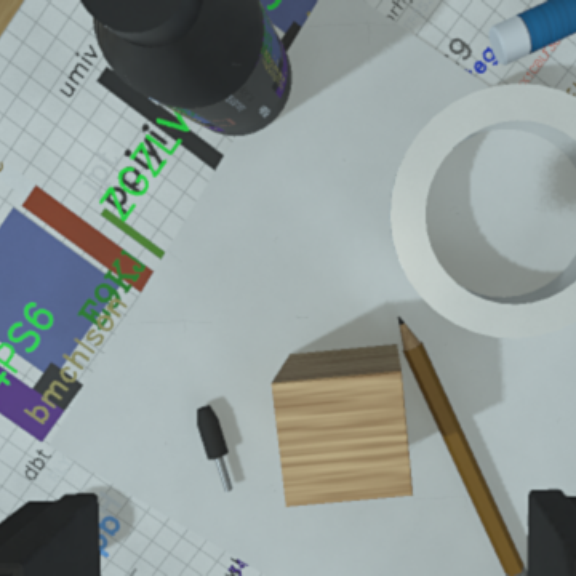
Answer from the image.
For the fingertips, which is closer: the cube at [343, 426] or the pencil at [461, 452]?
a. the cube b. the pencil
a. the cube
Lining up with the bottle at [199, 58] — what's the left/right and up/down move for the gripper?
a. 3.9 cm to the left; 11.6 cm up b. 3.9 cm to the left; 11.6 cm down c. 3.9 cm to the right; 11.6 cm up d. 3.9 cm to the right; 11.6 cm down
a. 3.9 cm to the left; 11.6 cm up
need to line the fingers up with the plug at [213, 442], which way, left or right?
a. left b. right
a. left
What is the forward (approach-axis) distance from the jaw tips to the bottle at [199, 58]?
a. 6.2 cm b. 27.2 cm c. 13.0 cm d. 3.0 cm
a. 6.2 cm
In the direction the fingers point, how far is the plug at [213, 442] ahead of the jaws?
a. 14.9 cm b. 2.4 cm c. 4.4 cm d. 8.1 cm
a. 14.9 cm
